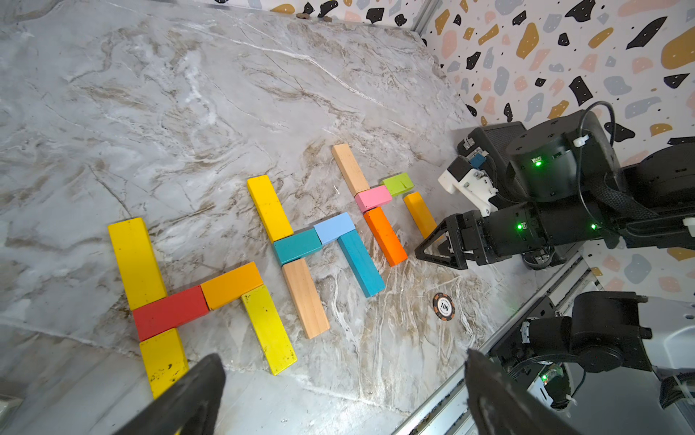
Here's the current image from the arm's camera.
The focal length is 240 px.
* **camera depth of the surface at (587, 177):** 224 millimeters.
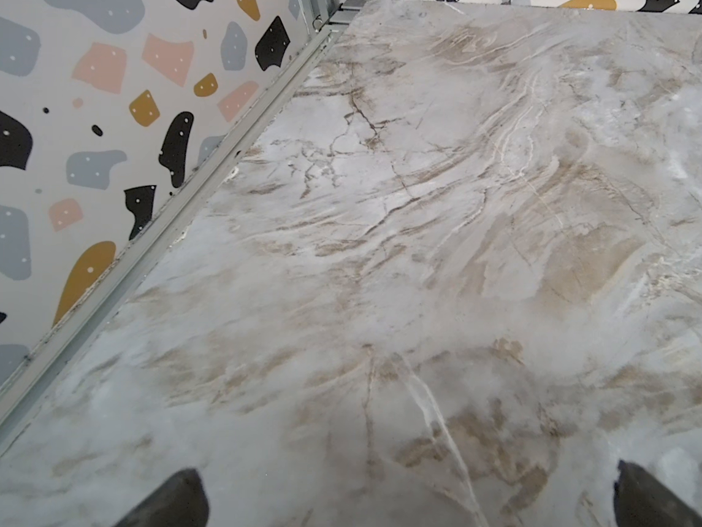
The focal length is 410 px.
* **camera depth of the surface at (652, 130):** 231 millimeters.
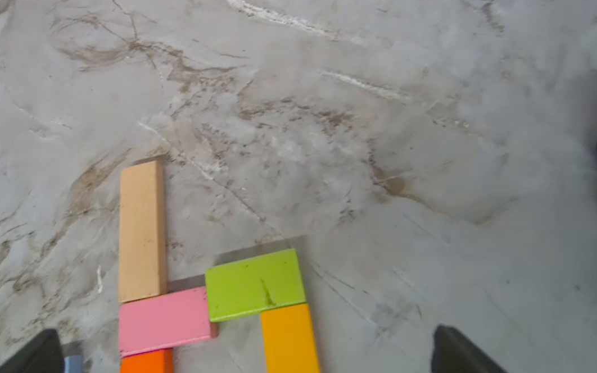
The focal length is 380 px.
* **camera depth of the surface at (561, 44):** 286 millimeters.
